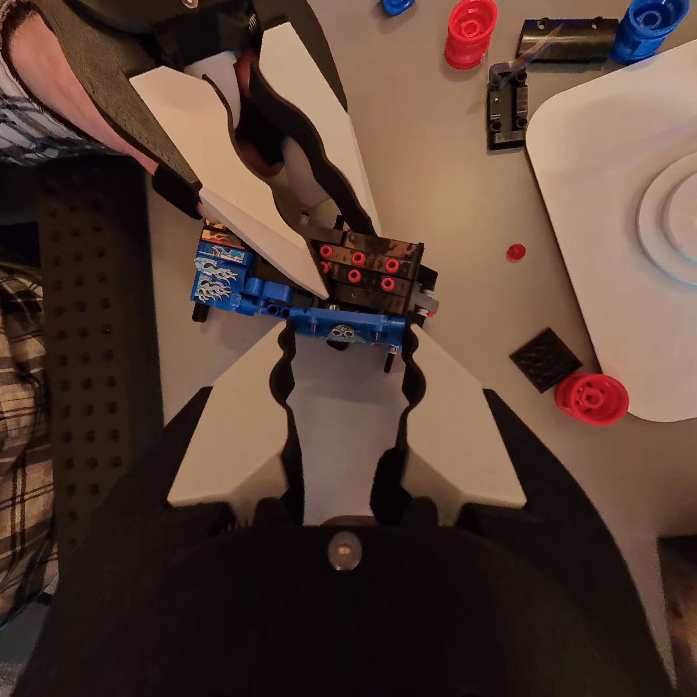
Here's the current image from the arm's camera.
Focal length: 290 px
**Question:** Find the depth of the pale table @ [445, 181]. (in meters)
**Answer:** I'd say 0.216 m.

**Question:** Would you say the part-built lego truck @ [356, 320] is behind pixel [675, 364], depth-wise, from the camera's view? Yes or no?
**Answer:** no

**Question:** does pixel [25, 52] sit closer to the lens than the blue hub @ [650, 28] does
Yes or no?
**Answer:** yes

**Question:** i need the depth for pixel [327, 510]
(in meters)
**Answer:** That's 0.224 m.

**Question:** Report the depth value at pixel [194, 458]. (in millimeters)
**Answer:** 68 mm from the camera.

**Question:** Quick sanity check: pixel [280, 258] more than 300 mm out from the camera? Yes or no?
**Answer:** no

